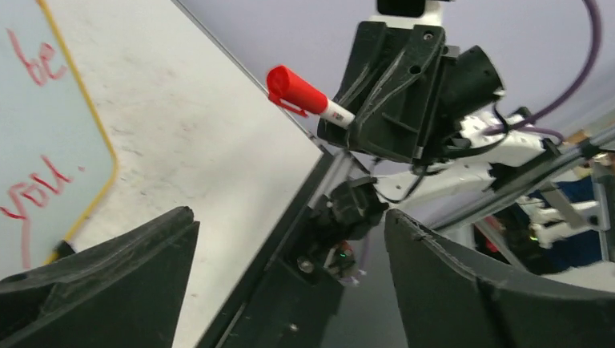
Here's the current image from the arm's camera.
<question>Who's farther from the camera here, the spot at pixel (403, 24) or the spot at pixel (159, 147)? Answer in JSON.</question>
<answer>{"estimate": "spot at pixel (159, 147)"}</answer>
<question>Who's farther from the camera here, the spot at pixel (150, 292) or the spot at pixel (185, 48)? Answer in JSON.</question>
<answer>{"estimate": "spot at pixel (185, 48)"}</answer>
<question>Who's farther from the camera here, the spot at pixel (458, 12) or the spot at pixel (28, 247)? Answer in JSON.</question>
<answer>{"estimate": "spot at pixel (458, 12)"}</answer>
